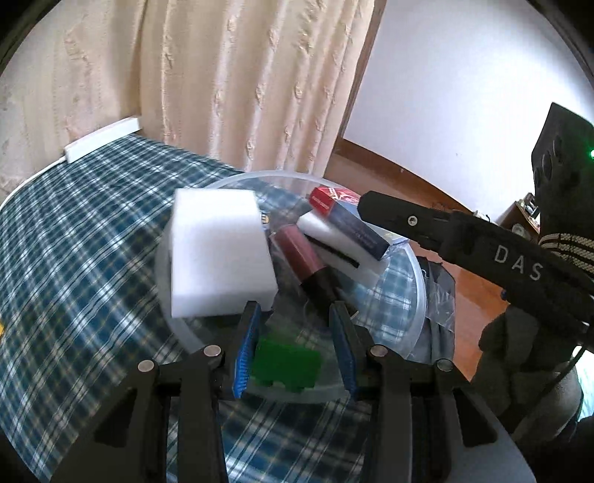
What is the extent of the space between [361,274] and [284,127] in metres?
0.807

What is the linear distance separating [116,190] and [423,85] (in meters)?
2.423

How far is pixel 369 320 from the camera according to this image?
18.1 centimetres

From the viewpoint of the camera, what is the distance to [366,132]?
2098mm

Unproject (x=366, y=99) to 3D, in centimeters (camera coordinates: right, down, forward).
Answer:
(74.6, -149.1, 186.3)

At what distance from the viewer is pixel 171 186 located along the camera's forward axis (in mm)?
242

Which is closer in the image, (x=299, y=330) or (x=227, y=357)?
(x=227, y=357)

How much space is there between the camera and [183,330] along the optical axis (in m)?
0.113

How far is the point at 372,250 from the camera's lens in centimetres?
17.5

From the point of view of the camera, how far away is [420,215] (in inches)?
4.07

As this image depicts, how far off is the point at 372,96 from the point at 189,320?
2.452 metres

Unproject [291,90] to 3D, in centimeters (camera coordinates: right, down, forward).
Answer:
(-0.6, -57.5, 69.2)

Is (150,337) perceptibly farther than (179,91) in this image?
No

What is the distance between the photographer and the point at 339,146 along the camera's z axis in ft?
7.598

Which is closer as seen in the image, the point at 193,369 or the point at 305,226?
the point at 193,369

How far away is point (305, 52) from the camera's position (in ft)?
1.907

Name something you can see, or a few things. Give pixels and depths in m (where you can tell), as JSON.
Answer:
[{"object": "checked tablecloth", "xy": [92, 242]}, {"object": "clear plastic bowl", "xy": [415, 268]}, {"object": "green brick", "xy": [286, 365], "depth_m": 0.101}, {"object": "big white sponge", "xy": [219, 256], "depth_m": 0.121}]

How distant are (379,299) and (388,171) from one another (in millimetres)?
2407
